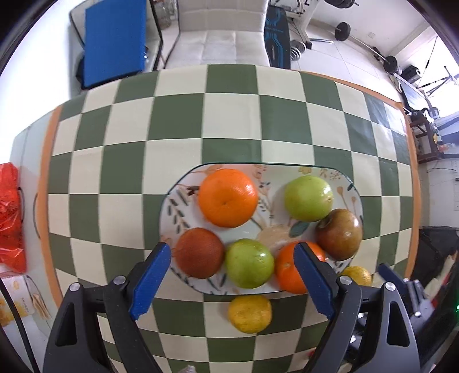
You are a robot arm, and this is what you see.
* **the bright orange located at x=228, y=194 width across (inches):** 2
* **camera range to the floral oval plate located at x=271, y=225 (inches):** 8
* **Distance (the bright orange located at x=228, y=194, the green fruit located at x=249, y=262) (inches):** 3
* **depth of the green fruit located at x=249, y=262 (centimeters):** 16
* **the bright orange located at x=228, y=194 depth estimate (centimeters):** 16
